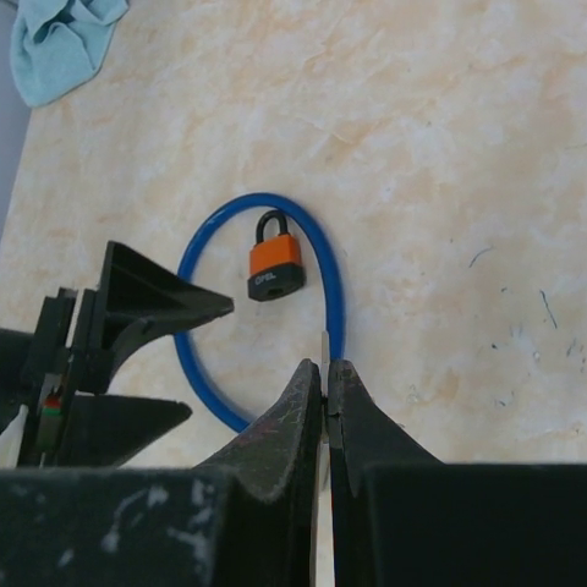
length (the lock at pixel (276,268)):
7.5 cm
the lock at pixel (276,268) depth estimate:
40.2 cm
